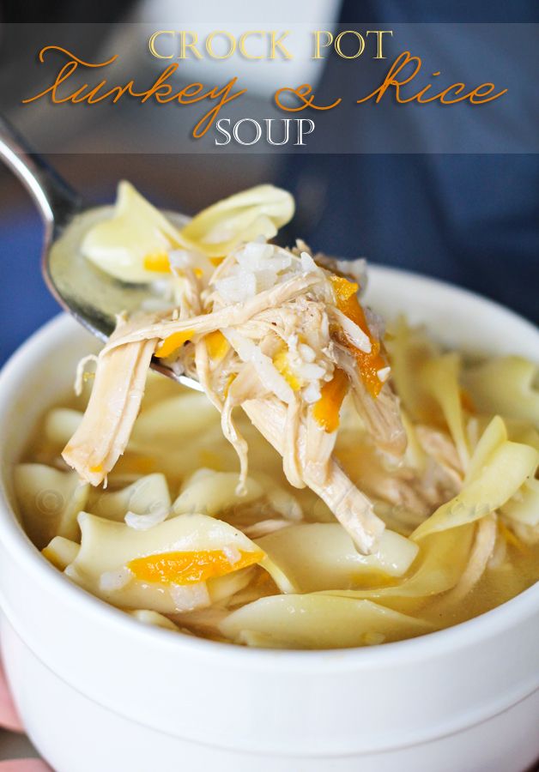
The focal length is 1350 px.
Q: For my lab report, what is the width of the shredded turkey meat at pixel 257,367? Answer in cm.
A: roughly 5 centimeters
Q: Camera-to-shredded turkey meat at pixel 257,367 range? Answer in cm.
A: That's 24 centimeters.
